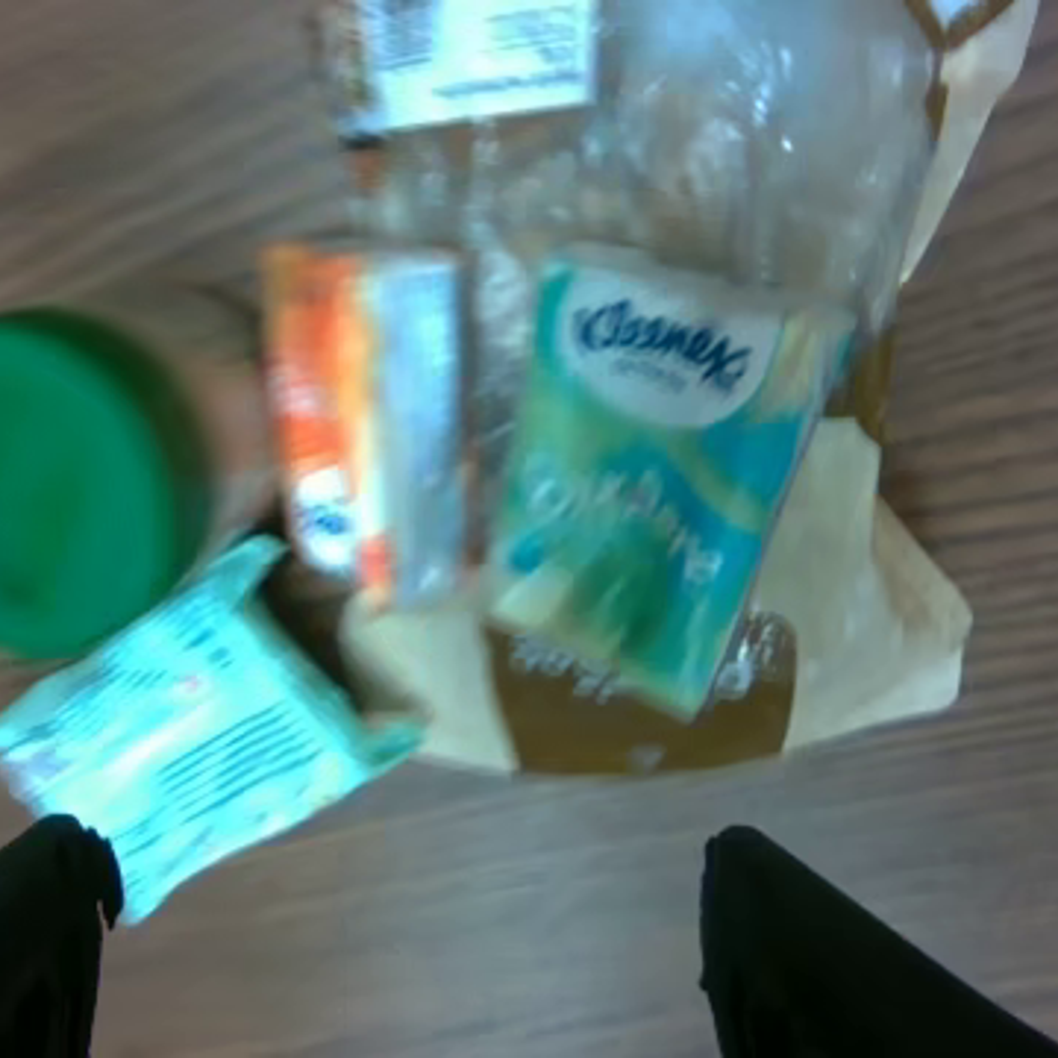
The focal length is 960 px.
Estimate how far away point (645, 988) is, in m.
0.283
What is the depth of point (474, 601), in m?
0.219
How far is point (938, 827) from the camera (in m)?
0.249
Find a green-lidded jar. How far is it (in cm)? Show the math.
Pixel: (63, 459)
Endpoints: (33, 309), (99, 638)
Apparent span = sqrt((99 - 33)**2 + (638 - 309)**2) = 336 px
Real span ~ 6.2 cm
Distance from the camera = focal length * real span / apparent span = 960 * 6.2 / 336 = 17.7 cm
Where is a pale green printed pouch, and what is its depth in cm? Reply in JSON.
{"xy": [683, 362], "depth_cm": 15.5}
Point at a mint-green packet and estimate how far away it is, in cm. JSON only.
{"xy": [186, 739], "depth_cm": 26.1}
